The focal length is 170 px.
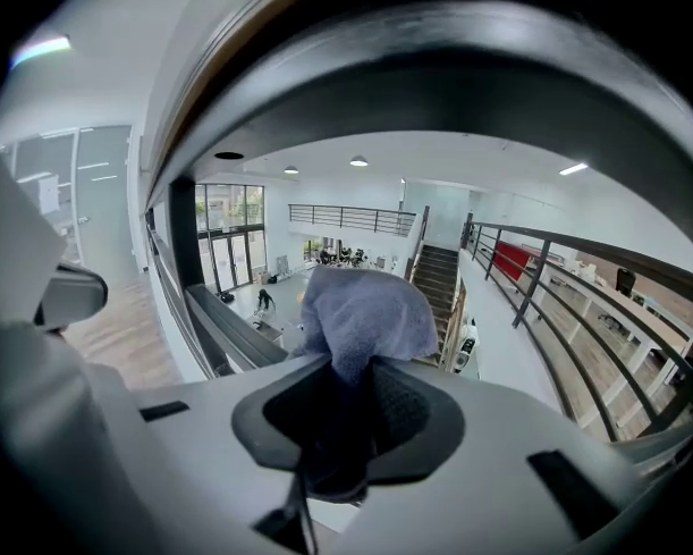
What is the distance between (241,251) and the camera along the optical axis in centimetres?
728.1

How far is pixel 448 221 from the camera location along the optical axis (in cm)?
645.3

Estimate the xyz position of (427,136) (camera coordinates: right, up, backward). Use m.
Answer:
(2.550, 4.443, -4.185)

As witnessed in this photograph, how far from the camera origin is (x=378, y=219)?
653.5 centimetres

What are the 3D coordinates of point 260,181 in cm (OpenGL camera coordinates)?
(-397.7, 440.7, -677.2)

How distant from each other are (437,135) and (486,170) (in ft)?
6.20

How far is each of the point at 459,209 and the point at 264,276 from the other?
9.58 meters

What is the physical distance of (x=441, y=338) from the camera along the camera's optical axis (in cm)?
373.2

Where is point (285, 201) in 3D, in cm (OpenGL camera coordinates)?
(-320.5, 395.2, -822.5)

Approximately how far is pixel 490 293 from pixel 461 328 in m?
1.43

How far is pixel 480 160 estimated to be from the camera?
12.623ft

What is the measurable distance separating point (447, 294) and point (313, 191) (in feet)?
23.72

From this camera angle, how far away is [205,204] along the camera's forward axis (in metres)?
5.33

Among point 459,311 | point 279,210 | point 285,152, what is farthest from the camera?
point 279,210

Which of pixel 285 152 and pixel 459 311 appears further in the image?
pixel 285 152

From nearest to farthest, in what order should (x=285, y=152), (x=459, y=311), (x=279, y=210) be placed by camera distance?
(x=459, y=311) → (x=285, y=152) → (x=279, y=210)

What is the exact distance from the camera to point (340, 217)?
23.015 ft

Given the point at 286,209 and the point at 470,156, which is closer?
the point at 470,156

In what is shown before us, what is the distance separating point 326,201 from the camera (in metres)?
7.52

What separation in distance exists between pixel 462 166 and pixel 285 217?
26.894 ft

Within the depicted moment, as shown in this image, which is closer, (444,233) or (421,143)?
(421,143)

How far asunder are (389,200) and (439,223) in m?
2.47

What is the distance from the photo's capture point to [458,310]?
3574 mm
